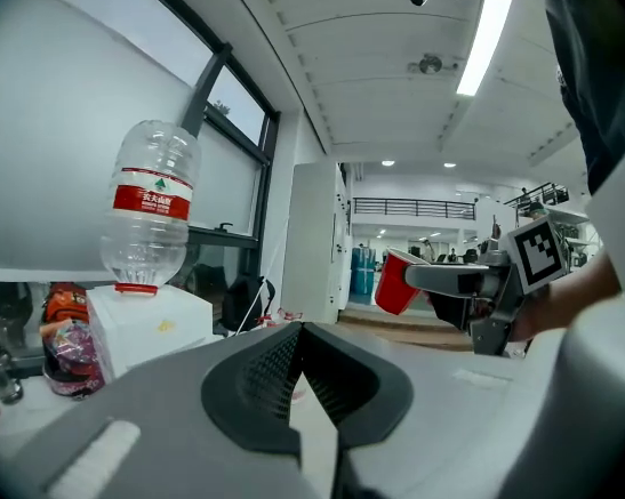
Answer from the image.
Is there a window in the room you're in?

Yes, there is a dark-framed window on the left.

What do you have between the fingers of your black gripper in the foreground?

Nothing that I can see

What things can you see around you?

I can see a large clear plastic bottle upside down on a white box, a red cup, another gripper with a black-and-white marker, a tall white cabinet, a window, ceiling lights and a railing in the background.

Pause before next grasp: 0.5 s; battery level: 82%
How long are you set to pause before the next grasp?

I'm set to pause for 0.5 s before the next grasp.

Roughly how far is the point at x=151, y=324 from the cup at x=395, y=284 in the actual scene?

0.46m or so.

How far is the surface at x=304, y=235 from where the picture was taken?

1.44m from the camera.

